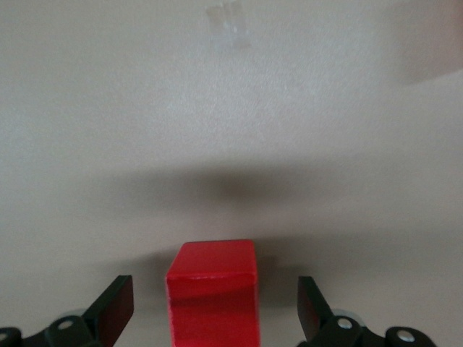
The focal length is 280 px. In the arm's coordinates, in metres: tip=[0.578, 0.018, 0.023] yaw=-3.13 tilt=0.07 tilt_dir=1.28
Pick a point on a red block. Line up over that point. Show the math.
Red block: pixel (211, 278)
Going straight down, the gripper lands at: (216, 282)
Offset right in the image ≈ 0.000 m
Offset up in the image ≈ 0.011 m
Image right, in the arm's axes = (cos(yaw), sin(yaw)) = (cos(-3.13), sin(-3.13)) = (-1.000, -0.012)
Image up, in the arm's axes = (-sin(yaw), cos(yaw)) = (0.012, -1.000)
Move = offset right × image right + offset up × image up = 0.000 × (-1.000, -0.012) + 0.011 × (0.012, -1.000) = (0.000, -0.011) m
Goal = tip + move = (0.578, 0.018) + (0.000, -0.011) = (0.578, 0.007) m
Distance to move = √(0.000² + (-0.011)²) = 0.011 m
Lined up before moving (within 0.02 m)? 0.011 < 0.02, so yes
